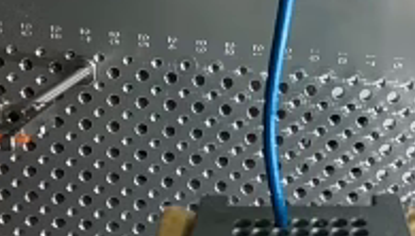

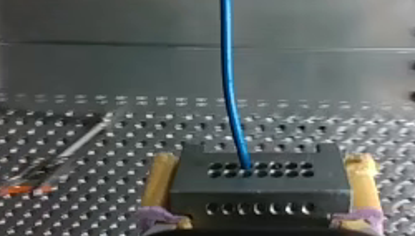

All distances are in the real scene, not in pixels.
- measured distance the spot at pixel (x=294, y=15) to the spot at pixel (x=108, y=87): 19.3 centimetres
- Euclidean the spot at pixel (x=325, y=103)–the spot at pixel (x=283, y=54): 6.4 centimetres
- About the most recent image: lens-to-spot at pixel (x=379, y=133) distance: 47.4 centimetres
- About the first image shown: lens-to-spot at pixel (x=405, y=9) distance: 42.8 centimetres
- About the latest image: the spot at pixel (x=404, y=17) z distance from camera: 44.0 centimetres
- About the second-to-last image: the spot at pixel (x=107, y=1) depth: 45.2 centimetres
